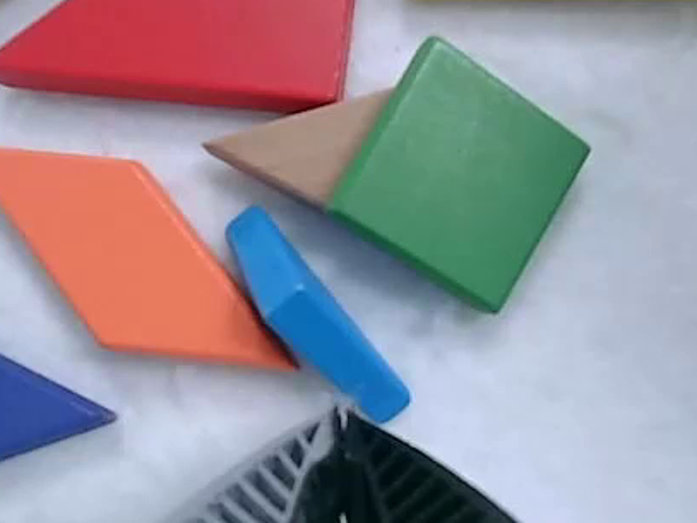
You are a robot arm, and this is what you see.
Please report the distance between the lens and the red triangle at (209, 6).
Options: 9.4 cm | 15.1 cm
15.1 cm
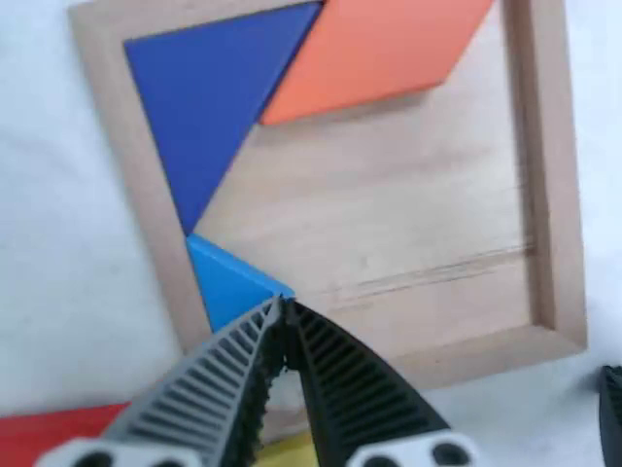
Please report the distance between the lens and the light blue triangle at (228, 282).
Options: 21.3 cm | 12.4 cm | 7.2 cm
12.4 cm
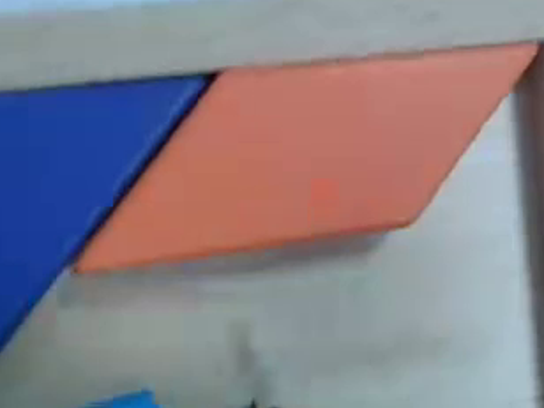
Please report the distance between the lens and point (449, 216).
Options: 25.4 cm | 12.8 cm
12.8 cm
